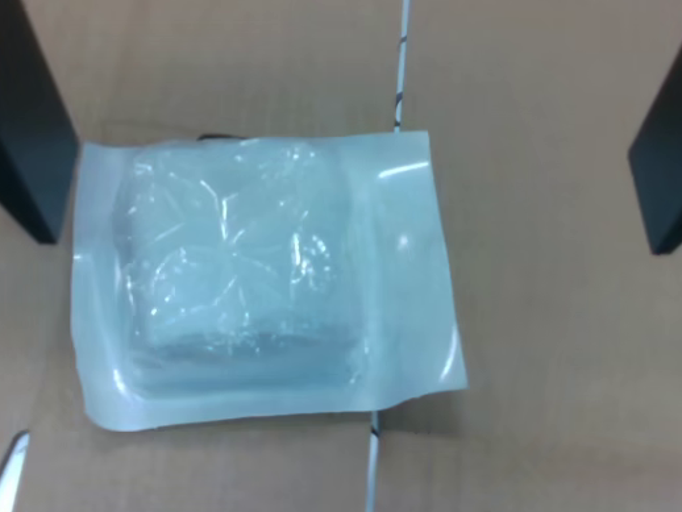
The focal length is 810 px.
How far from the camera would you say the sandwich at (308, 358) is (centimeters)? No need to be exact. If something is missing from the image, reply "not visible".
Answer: not visible
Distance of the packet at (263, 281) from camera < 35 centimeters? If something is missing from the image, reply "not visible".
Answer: Yes
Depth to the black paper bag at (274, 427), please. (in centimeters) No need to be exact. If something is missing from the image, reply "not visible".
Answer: not visible
